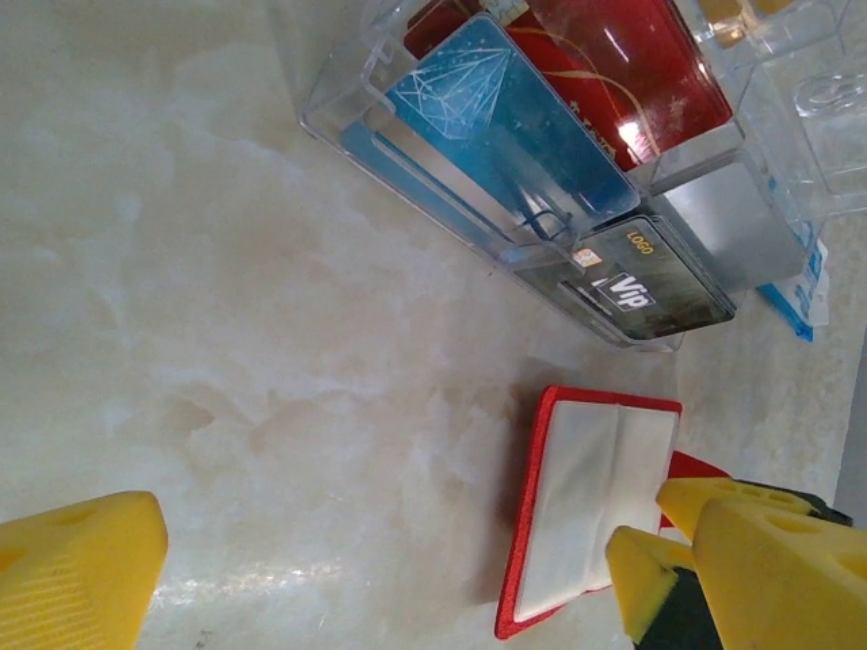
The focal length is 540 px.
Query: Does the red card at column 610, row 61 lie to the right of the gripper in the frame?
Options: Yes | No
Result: Yes
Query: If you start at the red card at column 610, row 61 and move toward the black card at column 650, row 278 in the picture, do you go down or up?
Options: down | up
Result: down
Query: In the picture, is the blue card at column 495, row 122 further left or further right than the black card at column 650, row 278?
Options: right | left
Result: left
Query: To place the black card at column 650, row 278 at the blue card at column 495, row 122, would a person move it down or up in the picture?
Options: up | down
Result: up
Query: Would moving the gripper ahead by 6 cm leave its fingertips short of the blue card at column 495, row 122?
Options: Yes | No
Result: Yes
